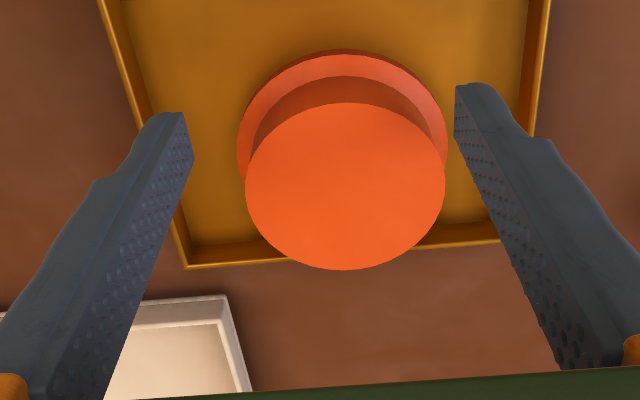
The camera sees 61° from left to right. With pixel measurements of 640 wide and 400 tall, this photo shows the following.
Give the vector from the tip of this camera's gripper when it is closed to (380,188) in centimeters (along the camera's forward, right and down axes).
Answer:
(1.7, 2.0, 1.9)

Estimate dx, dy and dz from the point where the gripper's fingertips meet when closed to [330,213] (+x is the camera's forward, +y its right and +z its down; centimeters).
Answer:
(2.2, 0.4, 2.8)

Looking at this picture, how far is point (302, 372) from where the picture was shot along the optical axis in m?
0.300

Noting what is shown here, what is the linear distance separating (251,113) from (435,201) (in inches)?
2.84

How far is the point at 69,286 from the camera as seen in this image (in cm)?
9.9

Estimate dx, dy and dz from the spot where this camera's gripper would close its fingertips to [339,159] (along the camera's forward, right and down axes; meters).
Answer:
(0.011, 0.006, 0.010)

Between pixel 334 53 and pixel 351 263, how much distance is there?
0.249 feet

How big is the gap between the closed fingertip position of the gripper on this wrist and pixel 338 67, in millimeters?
29

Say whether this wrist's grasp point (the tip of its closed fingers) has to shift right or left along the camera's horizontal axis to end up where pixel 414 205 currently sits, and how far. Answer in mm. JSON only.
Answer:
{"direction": "right", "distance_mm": 33}

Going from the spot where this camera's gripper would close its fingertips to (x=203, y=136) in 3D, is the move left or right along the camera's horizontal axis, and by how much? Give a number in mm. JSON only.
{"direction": "left", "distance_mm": 45}

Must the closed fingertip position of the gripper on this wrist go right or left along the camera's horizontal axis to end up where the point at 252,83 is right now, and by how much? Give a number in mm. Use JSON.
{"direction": "left", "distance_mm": 24}

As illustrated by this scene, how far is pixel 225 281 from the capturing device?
262 millimetres

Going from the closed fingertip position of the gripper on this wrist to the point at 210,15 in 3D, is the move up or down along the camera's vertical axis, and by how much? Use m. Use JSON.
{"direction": "up", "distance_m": 0.039}

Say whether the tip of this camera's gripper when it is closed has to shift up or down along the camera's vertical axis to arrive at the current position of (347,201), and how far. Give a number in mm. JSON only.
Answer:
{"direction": "down", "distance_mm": 24}

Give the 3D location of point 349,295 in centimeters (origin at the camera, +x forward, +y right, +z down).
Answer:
(26.8, 1.4, 4.7)

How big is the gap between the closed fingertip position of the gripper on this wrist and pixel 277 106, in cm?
2.6

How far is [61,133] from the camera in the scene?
0.217 meters

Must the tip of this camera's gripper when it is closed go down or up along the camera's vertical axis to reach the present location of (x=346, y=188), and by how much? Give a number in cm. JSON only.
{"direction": "down", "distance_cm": 1.9}

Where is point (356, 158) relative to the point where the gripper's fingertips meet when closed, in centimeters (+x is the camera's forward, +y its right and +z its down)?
(1.1, 1.2, 1.0)

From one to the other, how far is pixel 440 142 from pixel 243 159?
7.4cm
